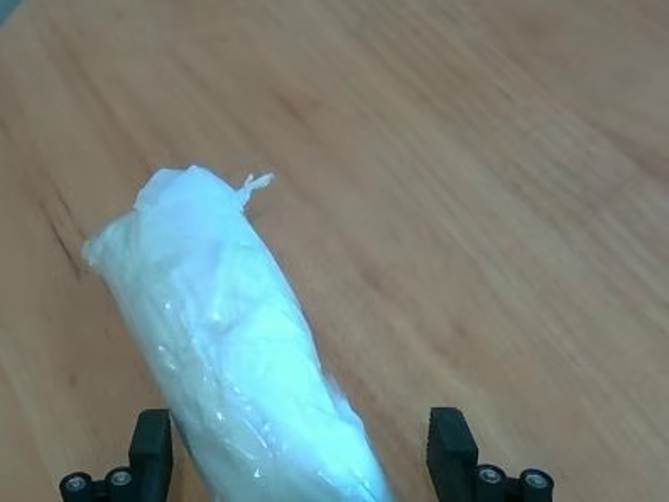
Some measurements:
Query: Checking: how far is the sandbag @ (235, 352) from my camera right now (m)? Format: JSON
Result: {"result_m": 0.165}
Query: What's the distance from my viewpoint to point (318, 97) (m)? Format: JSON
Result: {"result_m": 0.268}
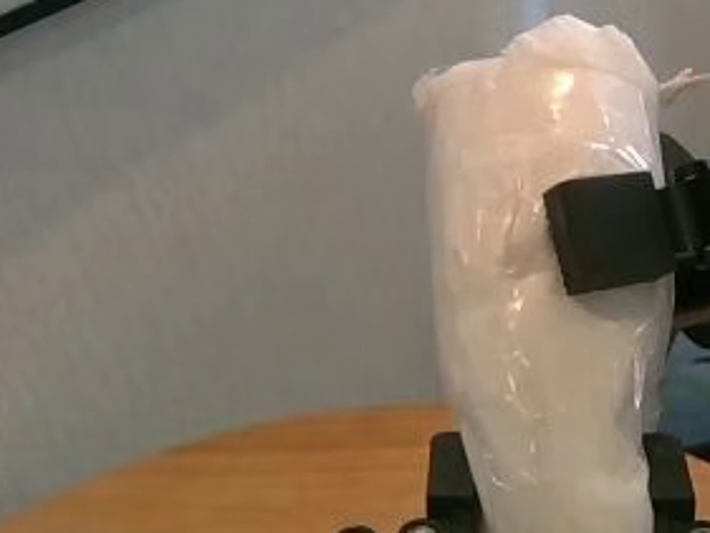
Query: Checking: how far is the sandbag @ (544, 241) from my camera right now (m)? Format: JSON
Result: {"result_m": 0.148}
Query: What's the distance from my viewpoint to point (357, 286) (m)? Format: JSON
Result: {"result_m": 0.942}
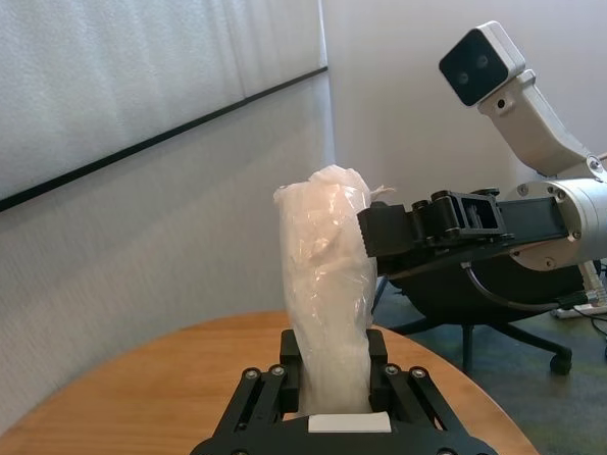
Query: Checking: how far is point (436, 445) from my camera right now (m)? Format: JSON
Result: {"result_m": 0.097}
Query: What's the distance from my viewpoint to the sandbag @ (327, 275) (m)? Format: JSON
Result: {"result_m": 0.161}
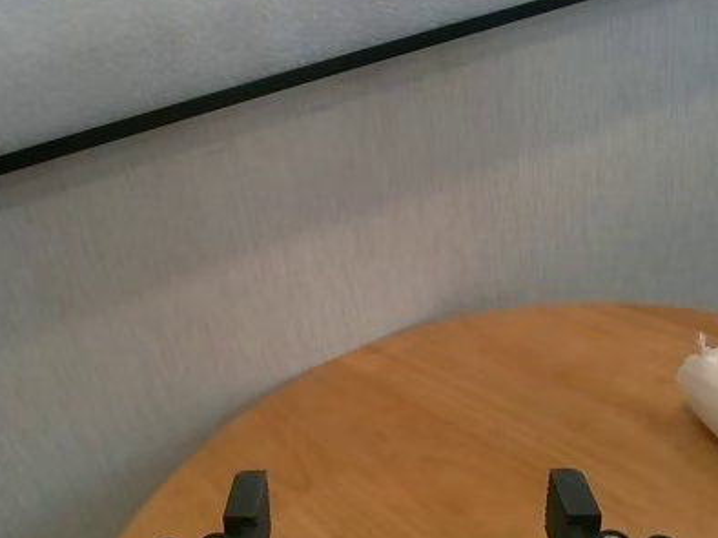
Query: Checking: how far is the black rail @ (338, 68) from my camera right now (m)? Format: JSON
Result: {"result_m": 0.496}
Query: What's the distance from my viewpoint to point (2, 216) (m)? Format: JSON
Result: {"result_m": 0.462}
